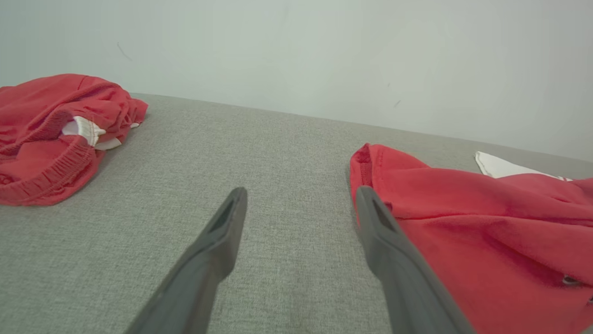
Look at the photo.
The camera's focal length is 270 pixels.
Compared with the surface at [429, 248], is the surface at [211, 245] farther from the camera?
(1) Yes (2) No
(2)
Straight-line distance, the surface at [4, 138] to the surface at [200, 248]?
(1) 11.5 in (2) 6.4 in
(1)
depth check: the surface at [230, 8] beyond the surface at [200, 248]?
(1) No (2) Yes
(2)
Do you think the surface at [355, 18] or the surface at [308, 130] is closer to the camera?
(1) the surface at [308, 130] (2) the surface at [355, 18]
(1)
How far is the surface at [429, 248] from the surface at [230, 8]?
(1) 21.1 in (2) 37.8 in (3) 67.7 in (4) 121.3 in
(1)
